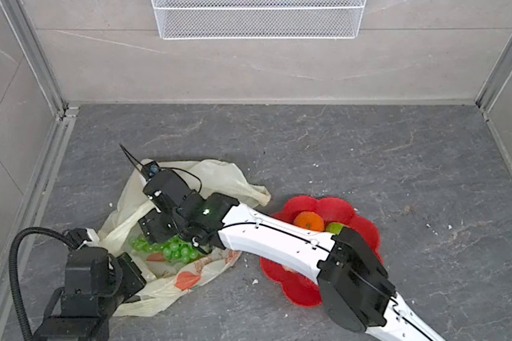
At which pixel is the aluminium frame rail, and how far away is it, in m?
(66, 114), 1.239 m
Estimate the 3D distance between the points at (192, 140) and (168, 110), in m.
0.131
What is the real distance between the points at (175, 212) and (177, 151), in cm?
40.5
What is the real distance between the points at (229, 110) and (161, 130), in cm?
18.9
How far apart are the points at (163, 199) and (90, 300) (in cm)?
19.4
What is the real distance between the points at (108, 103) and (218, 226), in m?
0.694
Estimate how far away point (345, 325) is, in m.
0.641
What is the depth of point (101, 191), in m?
1.052
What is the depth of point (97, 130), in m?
1.170
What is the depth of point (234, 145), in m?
1.141
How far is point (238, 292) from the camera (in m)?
0.896
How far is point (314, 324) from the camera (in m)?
0.858
